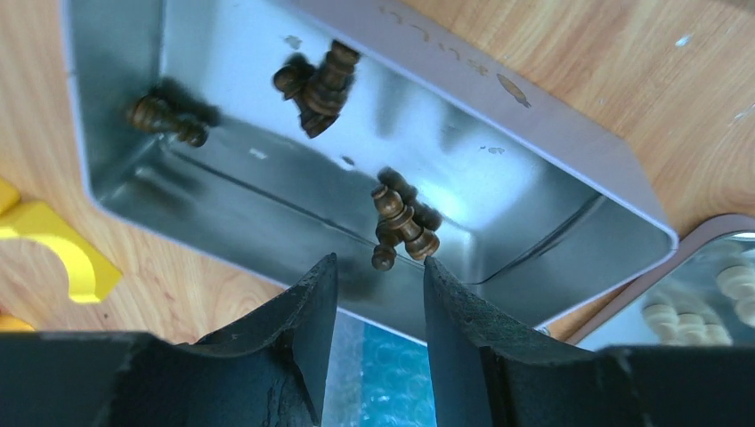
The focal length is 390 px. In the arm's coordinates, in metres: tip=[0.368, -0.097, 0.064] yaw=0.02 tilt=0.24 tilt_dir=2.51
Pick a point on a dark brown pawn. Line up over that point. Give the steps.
Dark brown pawn: pixel (153, 117)
Going straight down, the gripper lands at: (395, 206)
Offset right in the image ≈ -0.103 m
Offset up in the image ≈ 0.034 m
Image right, in the arm's axes = (cos(yaw), sin(yaw)) = (cos(0.02), sin(0.02)) = (1.000, 0.020)
Image up, in the arm's axes = (-sin(yaw), cos(yaw)) = (-0.020, 1.000)
Move = offset right × image right + offset up × image up = -0.103 × (1.000, 0.020) + 0.034 × (-0.020, 1.000) = (-0.104, 0.032) m
New position = tip + move = (0.368, -0.097) + (-0.104, 0.032) = (0.264, -0.065) m
Distance to move = √((-0.104)² + 0.032²) = 0.109 m
Lined up before the move (within 0.02 m)? 0.109 ≥ 0.02, so no
